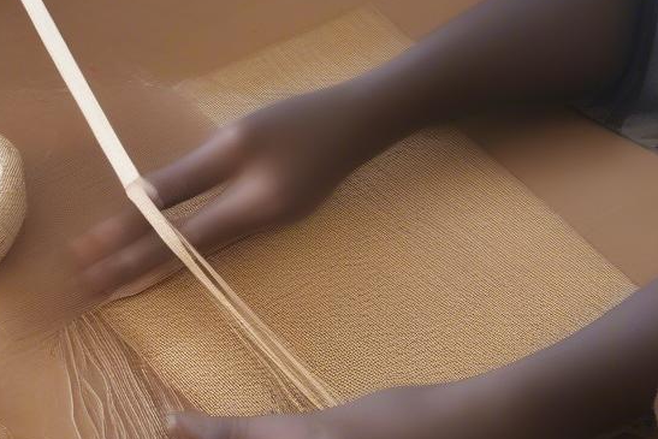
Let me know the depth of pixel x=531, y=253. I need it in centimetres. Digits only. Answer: 102.1
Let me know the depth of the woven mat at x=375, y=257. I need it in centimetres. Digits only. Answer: 102.2
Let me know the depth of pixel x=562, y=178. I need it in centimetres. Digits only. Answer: 107.3
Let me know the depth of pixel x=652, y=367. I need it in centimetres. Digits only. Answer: 92.6
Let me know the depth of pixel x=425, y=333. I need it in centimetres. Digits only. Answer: 97.7
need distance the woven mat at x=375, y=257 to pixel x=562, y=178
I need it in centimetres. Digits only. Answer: 12.9
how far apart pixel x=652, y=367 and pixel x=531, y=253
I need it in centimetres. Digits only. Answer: 11.3
